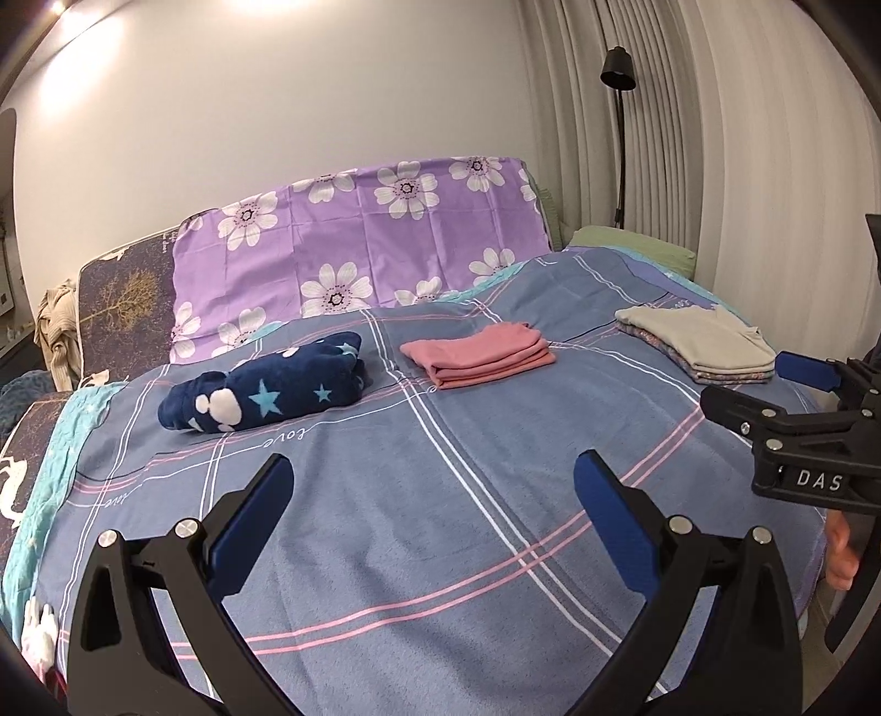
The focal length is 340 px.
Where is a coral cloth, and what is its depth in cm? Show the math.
Location: (502, 349)
Opposite edges: (423, 367), (546, 341)
Span in pixels = √((546 − 423)² + (367 − 341)²) = 126 px
Actual span ≈ 19.3 cm
Depth = focal length × actual span ÷ span in pixels = 340 × 19.3 ÷ 126 = 52.1 cm
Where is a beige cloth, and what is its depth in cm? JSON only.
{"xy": [711, 339], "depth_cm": 42.3}
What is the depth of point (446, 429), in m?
0.408
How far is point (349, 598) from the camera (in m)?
0.226
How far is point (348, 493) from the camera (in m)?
0.332
